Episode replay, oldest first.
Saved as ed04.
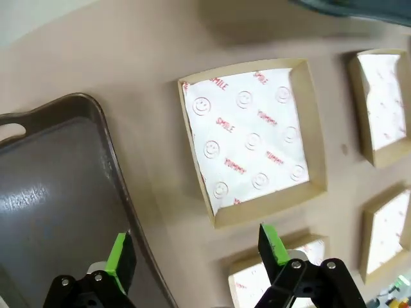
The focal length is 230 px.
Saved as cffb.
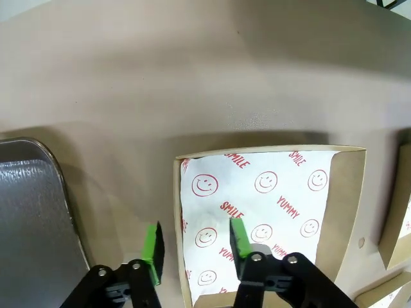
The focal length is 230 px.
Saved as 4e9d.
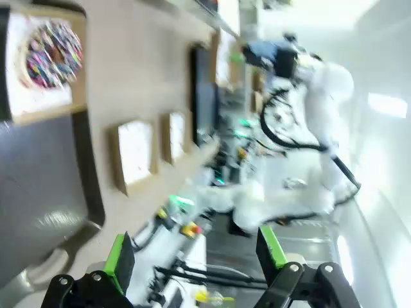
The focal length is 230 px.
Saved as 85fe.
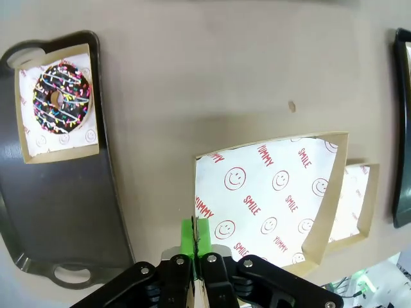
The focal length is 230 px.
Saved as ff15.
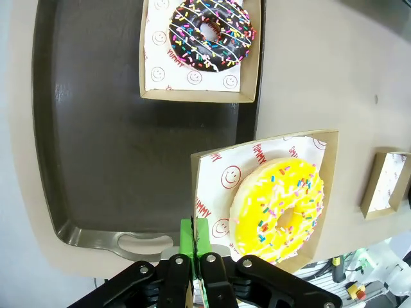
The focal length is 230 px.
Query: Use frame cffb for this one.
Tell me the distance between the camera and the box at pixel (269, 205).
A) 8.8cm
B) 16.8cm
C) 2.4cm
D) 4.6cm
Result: B) 16.8cm
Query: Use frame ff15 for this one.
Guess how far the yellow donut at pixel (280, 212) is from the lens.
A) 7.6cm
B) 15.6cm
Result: B) 15.6cm
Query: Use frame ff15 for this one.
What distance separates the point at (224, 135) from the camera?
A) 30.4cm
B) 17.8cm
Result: A) 30.4cm
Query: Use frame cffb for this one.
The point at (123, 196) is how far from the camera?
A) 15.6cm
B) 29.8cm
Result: A) 15.6cm
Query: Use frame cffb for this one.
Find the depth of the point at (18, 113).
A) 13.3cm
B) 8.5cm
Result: A) 13.3cm
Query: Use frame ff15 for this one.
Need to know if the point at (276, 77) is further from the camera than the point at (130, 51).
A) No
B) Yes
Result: B) Yes
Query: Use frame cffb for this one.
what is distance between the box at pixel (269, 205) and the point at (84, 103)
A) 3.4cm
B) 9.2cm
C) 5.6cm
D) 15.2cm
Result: D) 15.2cm
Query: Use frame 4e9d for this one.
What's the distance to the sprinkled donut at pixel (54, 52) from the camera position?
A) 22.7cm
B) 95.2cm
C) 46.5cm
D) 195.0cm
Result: A) 22.7cm
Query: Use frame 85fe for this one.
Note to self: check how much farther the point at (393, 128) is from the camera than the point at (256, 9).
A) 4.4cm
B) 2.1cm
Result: A) 4.4cm
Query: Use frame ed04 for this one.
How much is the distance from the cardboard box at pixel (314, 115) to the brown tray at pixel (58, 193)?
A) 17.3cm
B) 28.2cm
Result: B) 28.2cm
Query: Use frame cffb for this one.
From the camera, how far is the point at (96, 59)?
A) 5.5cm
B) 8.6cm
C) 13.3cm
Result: C) 13.3cm
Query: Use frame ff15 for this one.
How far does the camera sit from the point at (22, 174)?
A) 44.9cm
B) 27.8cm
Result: B) 27.8cm
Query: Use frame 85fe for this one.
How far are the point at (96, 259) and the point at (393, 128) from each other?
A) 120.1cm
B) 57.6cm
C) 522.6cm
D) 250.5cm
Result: B) 57.6cm
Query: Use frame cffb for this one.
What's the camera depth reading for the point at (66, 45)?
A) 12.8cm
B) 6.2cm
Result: A) 12.8cm
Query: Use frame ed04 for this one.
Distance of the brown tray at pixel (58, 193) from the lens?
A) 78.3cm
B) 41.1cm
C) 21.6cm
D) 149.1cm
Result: C) 21.6cm
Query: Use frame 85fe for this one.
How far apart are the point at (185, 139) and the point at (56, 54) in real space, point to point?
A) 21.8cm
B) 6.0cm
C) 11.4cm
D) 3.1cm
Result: A) 21.8cm
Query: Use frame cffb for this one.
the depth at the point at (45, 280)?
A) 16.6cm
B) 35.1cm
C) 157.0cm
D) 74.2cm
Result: A) 16.6cm
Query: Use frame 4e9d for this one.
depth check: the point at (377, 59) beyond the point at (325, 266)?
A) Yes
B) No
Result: A) Yes
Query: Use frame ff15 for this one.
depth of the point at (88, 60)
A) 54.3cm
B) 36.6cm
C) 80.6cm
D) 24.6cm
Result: D) 24.6cm
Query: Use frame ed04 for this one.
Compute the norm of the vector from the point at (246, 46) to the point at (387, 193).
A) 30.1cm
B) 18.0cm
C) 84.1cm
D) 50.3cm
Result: A) 30.1cm
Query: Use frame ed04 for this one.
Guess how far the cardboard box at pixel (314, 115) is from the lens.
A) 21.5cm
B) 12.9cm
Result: A) 21.5cm
